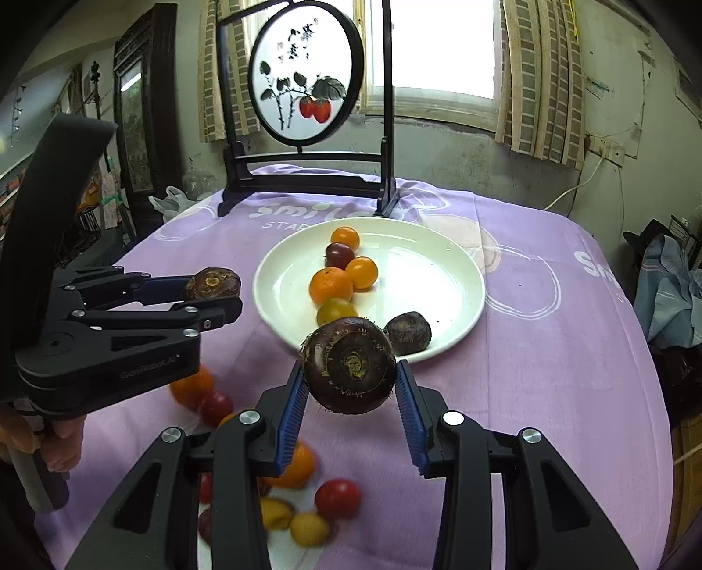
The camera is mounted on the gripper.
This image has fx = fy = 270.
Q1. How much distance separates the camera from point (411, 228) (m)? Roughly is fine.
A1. The depth is 0.37 m.

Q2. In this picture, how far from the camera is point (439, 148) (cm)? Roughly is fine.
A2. Maybe 88 cm.

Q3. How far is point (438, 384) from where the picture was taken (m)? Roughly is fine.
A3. Estimated at 0.22 m.

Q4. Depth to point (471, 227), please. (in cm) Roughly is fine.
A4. 39 cm, roughly.

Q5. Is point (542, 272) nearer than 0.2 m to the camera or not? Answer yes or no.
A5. No.

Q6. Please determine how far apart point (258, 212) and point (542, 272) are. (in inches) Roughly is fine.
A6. I get 20 in.

